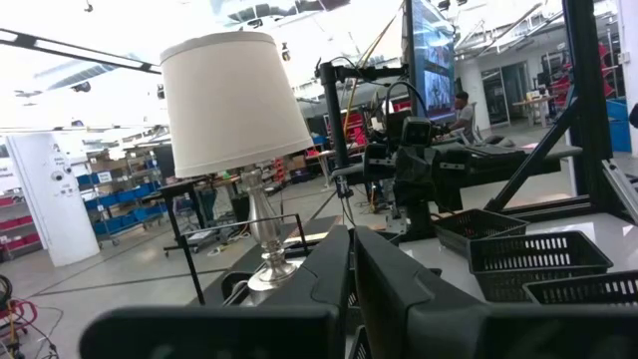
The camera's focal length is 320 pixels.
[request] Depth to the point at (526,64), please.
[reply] Around 400 centimetres.
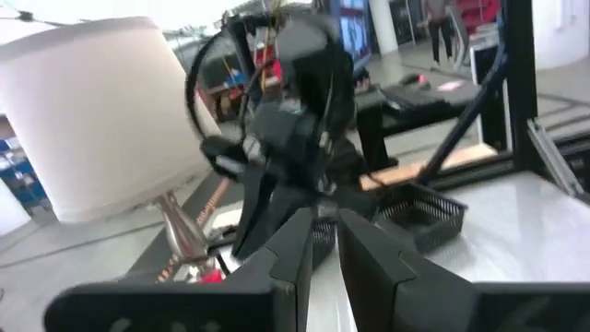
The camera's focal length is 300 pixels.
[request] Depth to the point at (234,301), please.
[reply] Around 4 centimetres.
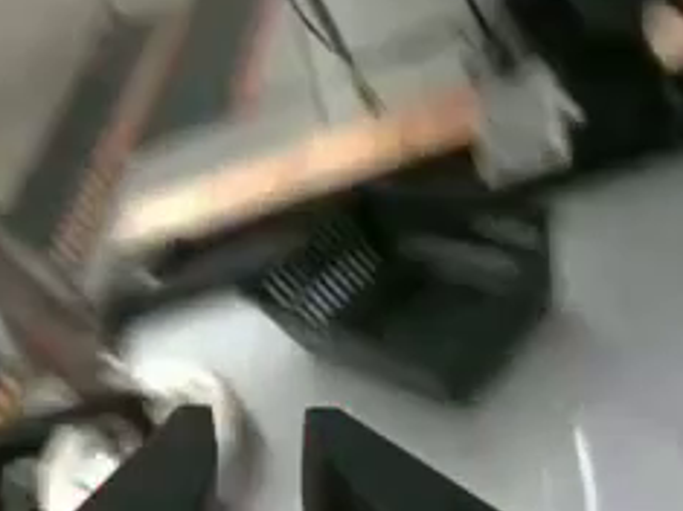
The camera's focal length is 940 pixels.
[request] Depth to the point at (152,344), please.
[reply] Around 65 centimetres.
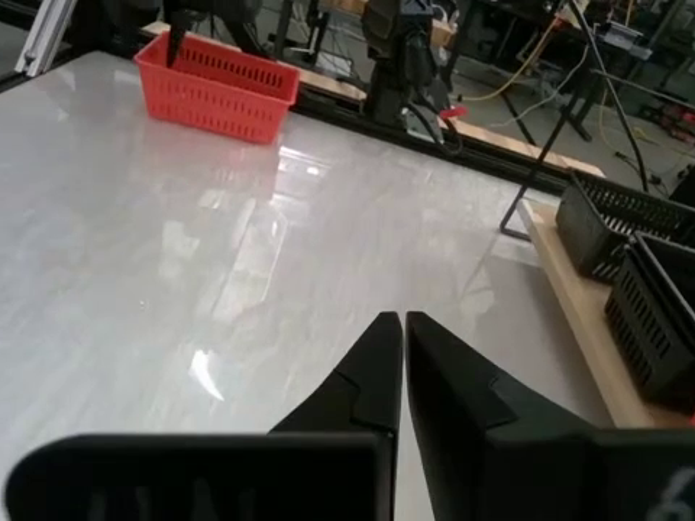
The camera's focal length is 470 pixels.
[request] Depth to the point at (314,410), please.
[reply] Around 6 centimetres.
